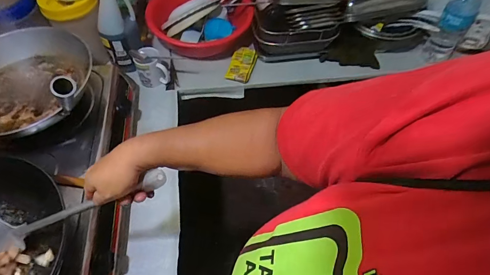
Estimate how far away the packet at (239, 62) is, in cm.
105.3
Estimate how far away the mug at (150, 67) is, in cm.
101.2
